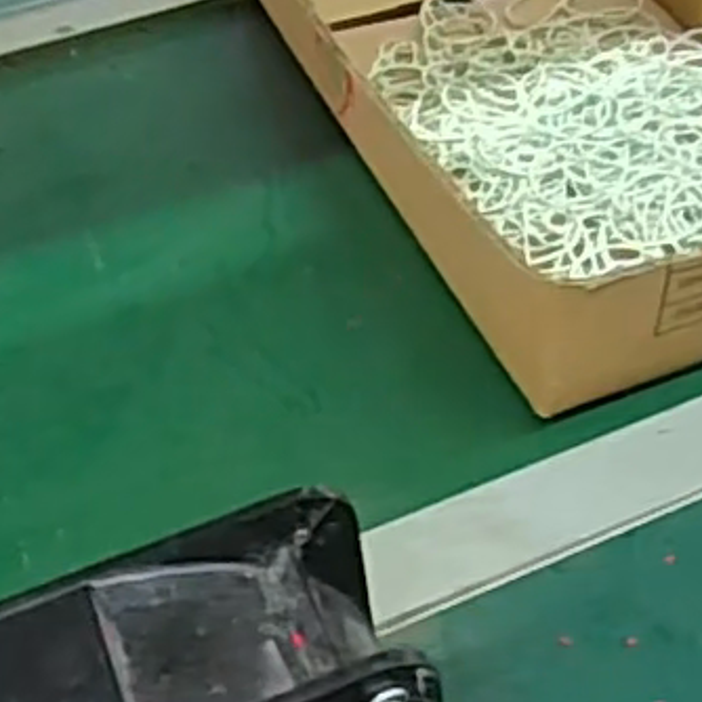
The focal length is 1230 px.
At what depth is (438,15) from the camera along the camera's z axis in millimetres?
718

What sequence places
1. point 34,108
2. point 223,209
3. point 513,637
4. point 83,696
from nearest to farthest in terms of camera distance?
point 83,696, point 513,637, point 223,209, point 34,108

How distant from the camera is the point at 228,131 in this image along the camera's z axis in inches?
26.47

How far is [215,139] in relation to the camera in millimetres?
669

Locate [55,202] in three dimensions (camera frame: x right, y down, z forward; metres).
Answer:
(-0.150, -0.076, 0.642)

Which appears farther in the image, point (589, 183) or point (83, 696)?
point (589, 183)

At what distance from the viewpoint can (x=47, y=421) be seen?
0.53 metres

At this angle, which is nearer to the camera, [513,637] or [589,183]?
[513,637]

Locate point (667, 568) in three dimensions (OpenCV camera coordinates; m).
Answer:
(0.113, 0.078, 0.432)

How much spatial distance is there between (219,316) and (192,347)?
22 mm

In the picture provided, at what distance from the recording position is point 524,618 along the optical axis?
423 mm

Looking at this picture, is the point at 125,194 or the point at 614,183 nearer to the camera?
the point at 614,183

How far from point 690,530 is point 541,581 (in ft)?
0.20

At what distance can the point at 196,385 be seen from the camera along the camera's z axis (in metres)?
0.54

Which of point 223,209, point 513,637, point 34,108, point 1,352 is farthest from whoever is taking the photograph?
point 34,108

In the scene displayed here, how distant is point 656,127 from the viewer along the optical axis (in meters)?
0.59

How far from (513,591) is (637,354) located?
11.0cm

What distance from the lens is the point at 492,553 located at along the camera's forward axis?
17.36 inches

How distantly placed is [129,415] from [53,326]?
7.3 cm

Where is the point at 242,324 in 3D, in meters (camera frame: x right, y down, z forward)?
(-0.048, -0.012, 0.557)

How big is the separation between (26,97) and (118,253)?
164 mm

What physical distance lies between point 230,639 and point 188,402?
26.9cm

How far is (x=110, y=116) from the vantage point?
69.4 cm
